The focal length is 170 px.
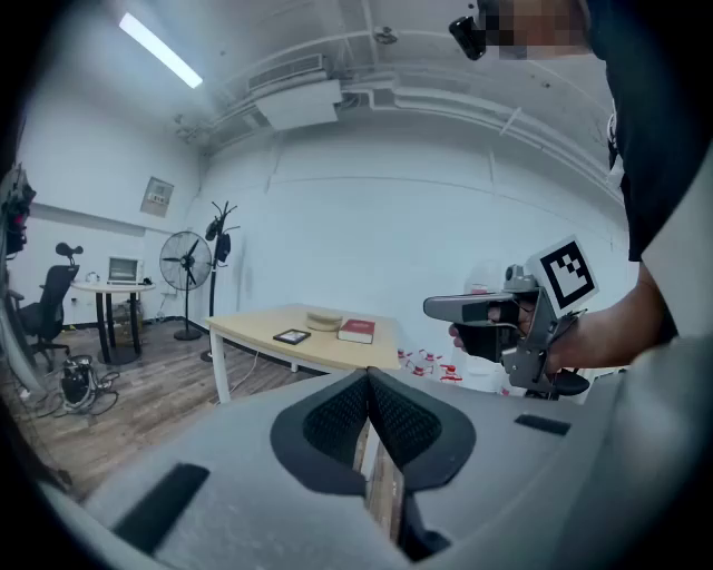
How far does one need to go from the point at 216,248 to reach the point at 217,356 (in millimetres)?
1247

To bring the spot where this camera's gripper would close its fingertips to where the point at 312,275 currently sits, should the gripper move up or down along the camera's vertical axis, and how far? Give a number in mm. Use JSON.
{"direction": "up", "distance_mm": 147}

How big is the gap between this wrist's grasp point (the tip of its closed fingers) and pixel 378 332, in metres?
0.922

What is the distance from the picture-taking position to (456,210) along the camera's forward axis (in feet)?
4.648

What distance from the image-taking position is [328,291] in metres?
1.623

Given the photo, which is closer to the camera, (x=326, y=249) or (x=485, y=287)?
(x=485, y=287)

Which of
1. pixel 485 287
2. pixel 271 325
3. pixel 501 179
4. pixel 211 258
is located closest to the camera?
pixel 271 325

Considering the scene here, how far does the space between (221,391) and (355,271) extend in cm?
139.2

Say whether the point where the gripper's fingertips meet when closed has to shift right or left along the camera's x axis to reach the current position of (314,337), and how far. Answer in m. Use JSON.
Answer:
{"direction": "left", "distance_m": 0.227}

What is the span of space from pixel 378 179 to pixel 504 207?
4.396ft

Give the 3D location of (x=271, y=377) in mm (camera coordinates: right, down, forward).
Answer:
(-888, 934, 1442)

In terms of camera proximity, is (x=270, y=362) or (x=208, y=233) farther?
(x=270, y=362)

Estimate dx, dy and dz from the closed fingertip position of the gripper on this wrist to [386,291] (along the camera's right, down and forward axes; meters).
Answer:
(0.229, 0.005, 1.417)

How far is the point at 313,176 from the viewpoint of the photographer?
167.4 cm

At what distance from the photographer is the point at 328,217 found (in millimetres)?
1633

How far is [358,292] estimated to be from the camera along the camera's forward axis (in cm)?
157.2

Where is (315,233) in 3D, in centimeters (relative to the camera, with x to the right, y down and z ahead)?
(-45.4, -53.1, 165.3)

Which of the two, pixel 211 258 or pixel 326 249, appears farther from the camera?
pixel 211 258

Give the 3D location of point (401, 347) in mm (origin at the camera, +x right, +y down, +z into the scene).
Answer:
(387, 592, 1492)

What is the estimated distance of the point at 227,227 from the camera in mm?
1887

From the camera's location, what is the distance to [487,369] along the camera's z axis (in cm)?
109.9

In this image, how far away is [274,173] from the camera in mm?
1774

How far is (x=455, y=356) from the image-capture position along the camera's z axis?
1.336 metres

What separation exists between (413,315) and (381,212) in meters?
1.028

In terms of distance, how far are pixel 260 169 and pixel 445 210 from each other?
235.0 cm

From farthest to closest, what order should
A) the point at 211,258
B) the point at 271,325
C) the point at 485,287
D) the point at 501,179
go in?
the point at 211,258 → the point at 501,179 → the point at 485,287 → the point at 271,325

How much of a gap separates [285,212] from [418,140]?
1.702 metres
